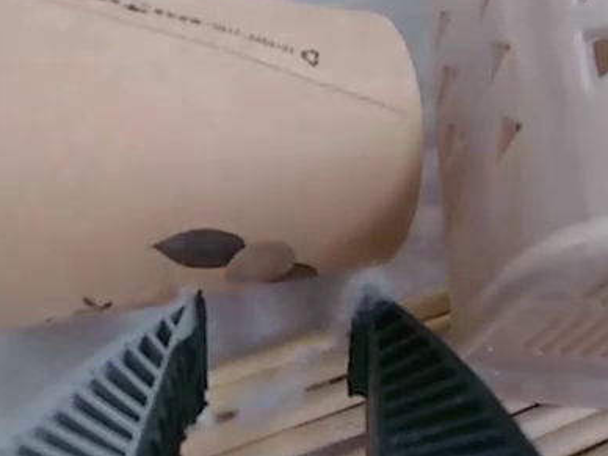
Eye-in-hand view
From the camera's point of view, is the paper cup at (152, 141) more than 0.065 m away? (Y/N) Y
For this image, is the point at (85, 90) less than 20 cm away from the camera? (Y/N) Y
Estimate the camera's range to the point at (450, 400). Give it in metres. 0.099 m
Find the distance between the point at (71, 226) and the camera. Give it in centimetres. 10.1 cm
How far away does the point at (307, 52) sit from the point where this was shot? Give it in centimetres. 11.5 cm
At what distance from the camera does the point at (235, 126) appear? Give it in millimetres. 107 mm
